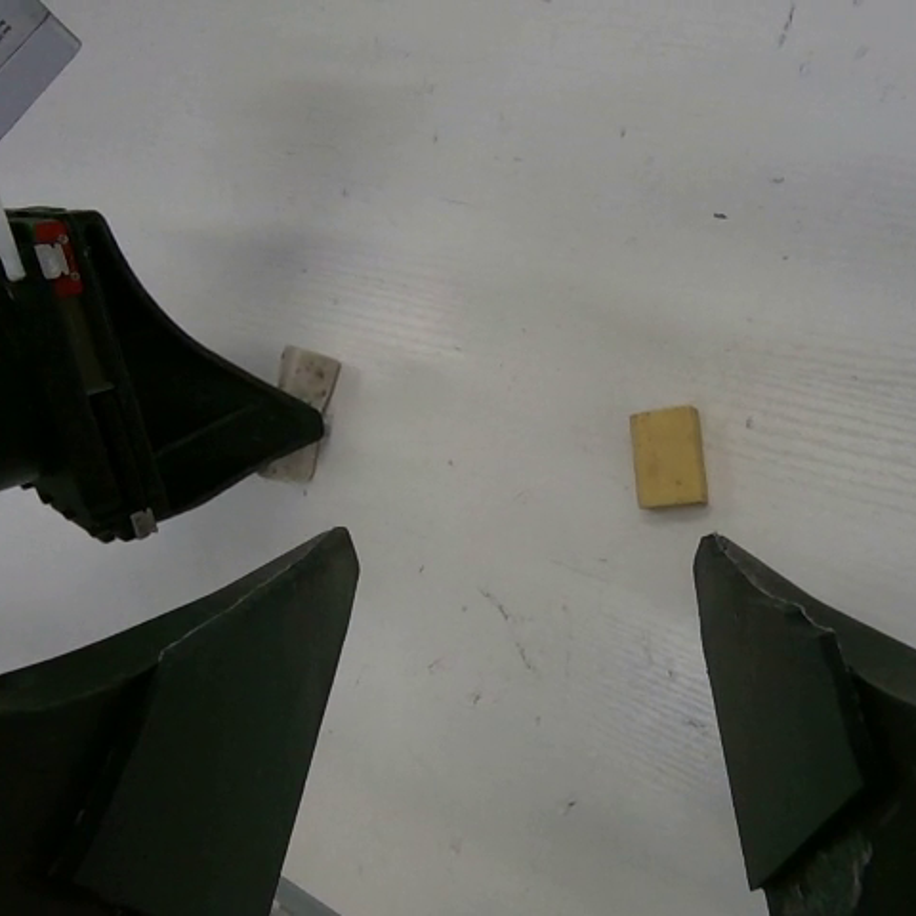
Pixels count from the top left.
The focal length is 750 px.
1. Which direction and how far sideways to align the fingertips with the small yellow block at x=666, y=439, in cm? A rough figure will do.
4 cm right.
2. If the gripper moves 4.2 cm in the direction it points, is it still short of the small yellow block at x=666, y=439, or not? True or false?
True.
